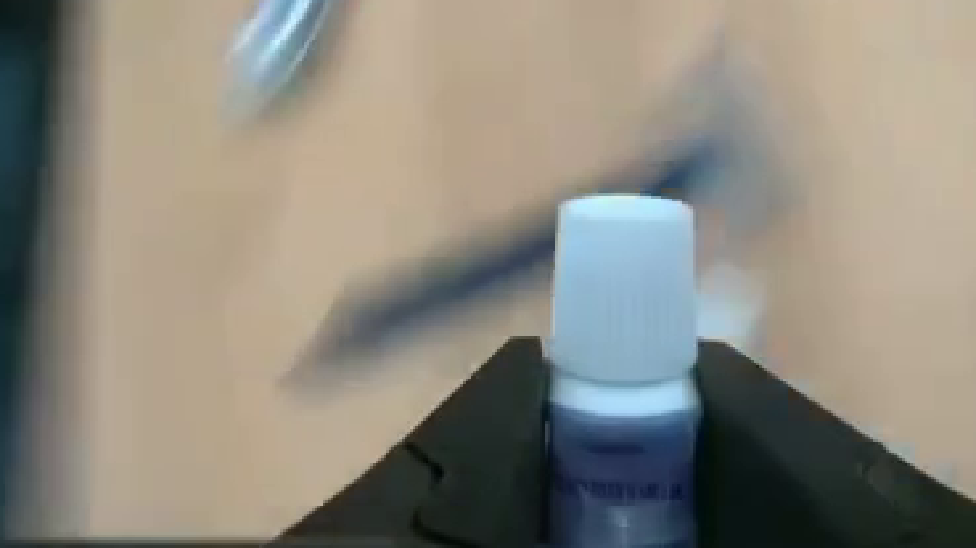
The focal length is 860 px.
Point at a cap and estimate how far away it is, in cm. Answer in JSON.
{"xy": [622, 303], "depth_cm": 9.5}
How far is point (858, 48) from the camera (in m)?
0.22
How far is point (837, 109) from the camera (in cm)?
21.3
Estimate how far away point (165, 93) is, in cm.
24.6
